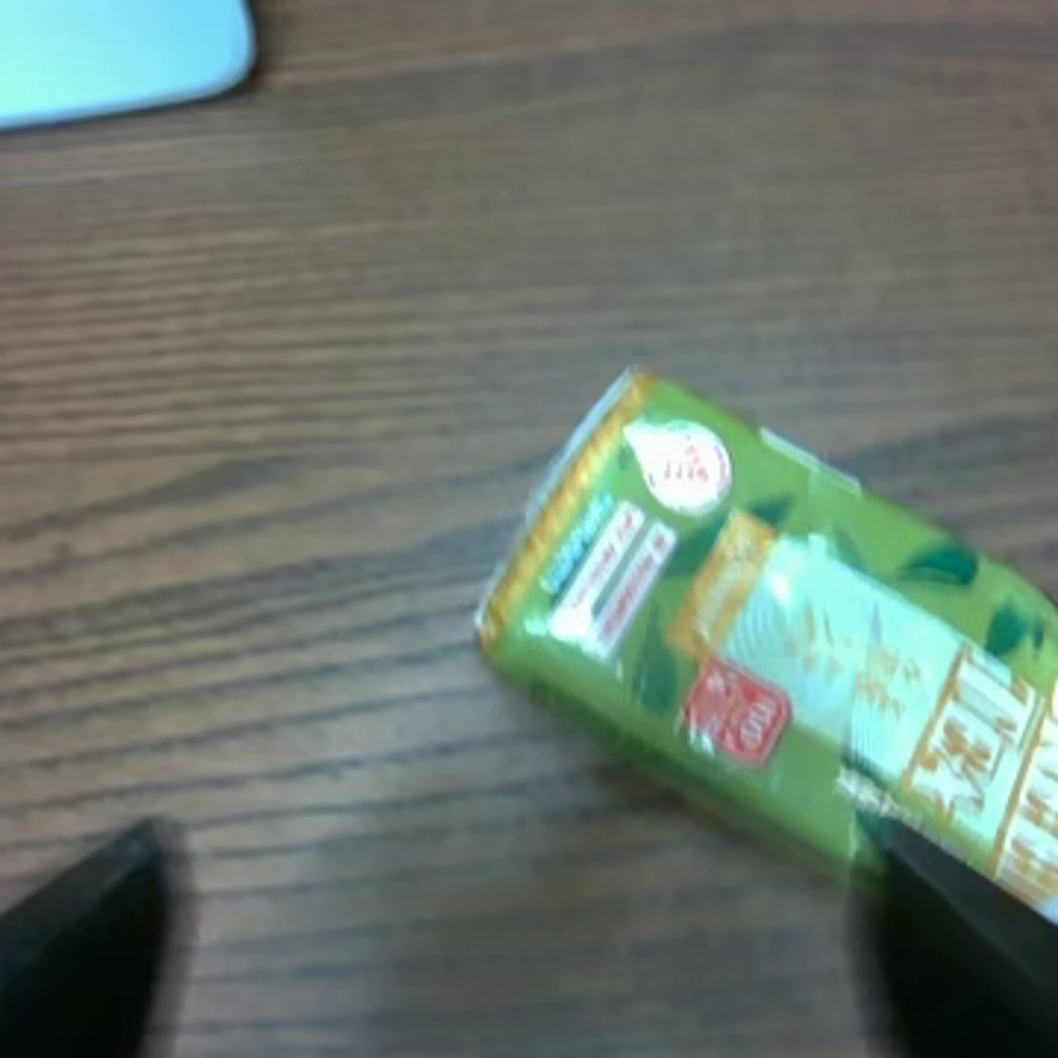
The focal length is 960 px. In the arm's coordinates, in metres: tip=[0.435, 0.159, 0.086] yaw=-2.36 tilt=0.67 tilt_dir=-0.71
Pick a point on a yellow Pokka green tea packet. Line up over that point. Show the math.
Yellow Pokka green tea packet: at (830, 665)
Going straight down, the gripper lands at: (547, 817)
Offset right in the picture: about 0.045 m
Offset up in the picture: about 0.026 m
Picture right, in the arm's axes = (cos(yaw), sin(yaw)) = (cos(-2.36), sin(-2.36)) = (-0.710, -0.704)
Picture up, in the arm's axes = (-sin(yaw), cos(yaw)) = (0.704, -0.710)
Move = offset right * picture right + offset up * picture up = 0.045 * (-0.710, -0.704) + 0.026 * (0.704, -0.710) = (-0.014, -0.050) m
Goal = tip + move = (0.435, 0.159) + (-0.014, -0.050) = (0.421, 0.109) m
Distance to move = sqrt((-0.014)^2 + (-0.050)^2) = 0.052 m
Lined up to begin with (within 0.02 m)? 0.052 >= 0.02, so no
